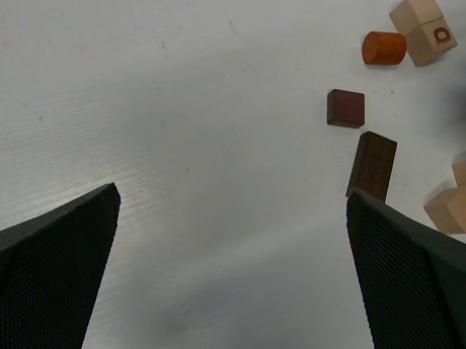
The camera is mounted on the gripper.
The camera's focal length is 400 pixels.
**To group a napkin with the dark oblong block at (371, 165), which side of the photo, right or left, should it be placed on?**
Right.

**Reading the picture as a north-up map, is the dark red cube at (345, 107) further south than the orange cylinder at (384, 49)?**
Yes.

